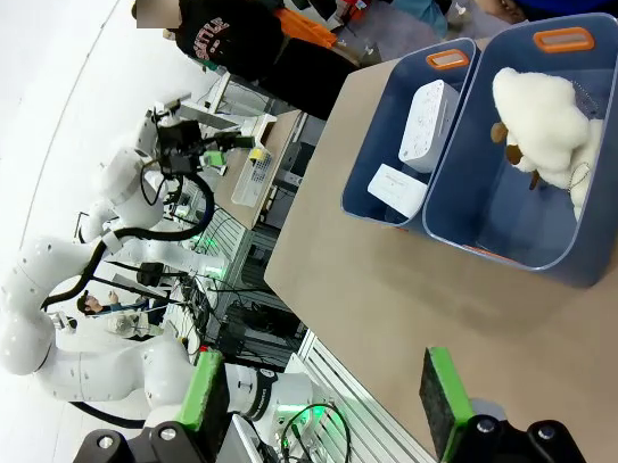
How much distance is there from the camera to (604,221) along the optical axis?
30.2 cm

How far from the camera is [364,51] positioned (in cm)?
343.8

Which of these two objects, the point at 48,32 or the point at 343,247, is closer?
the point at 343,247

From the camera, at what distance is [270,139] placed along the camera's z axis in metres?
2.07

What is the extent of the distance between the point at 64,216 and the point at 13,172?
761mm

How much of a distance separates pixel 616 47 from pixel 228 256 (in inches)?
73.96

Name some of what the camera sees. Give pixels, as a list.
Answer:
- basket [362, 189]

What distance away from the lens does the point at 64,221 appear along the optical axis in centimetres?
380.3

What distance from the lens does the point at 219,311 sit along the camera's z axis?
1968mm

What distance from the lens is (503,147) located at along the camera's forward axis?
1.586 feet

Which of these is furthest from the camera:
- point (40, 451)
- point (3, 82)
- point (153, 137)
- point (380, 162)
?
point (3, 82)

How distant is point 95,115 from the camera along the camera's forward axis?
149.32 inches

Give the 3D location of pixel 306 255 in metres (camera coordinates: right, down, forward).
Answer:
(-0.005, 0.052, 0.897)

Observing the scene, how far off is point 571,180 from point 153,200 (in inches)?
28.09

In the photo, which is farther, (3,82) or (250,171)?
(3,82)

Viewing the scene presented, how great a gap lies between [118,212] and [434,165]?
1.926ft

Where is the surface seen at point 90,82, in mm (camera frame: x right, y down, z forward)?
(-2274, -1584, 3714)

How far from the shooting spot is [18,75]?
3344 millimetres
